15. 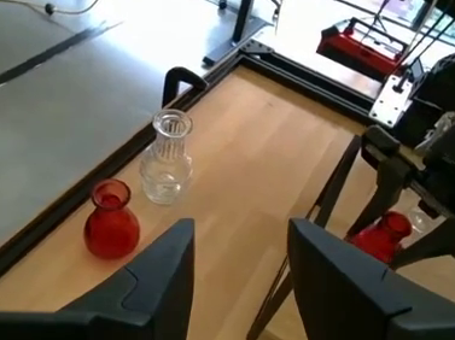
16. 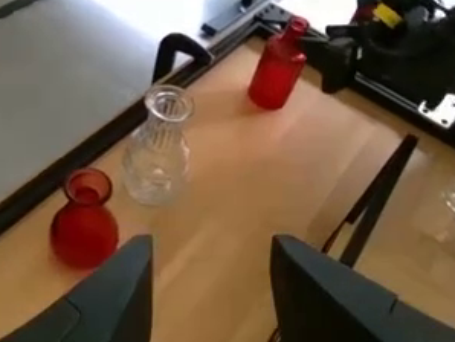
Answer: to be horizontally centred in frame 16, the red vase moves right.
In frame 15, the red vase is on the left.
